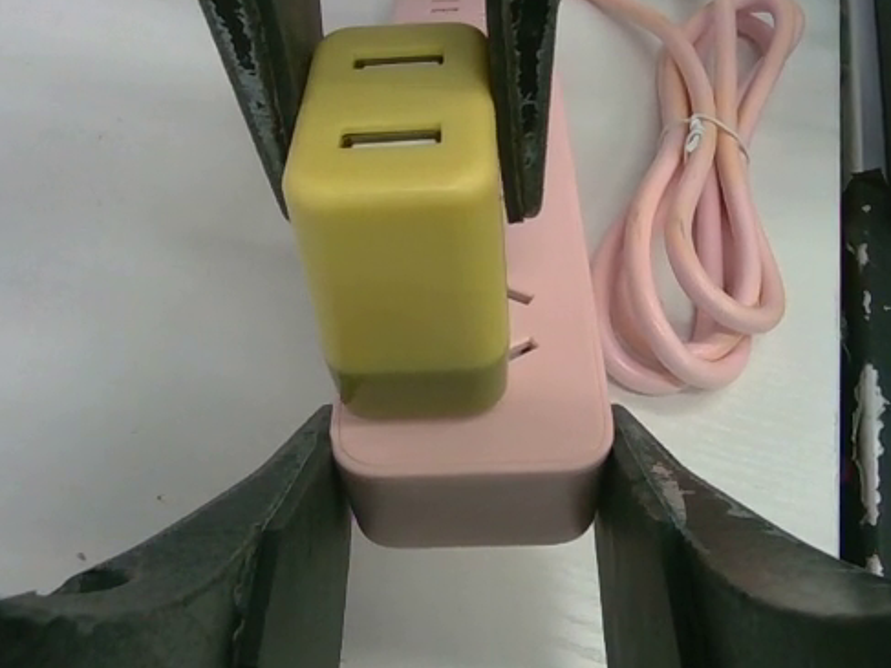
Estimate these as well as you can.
To pick up the yellow plug at column 392, row 183, how wide is it across, in inches?
Answer: 1.0 inches.
Length of the yellow plug at column 392, row 183 (longest side), in inches?
Answer: 2.2 inches.
Please give distance of the pink power strip at column 483, row 480 from the yellow plug at column 392, row 183. Use inches.
Answer: 1.9 inches.
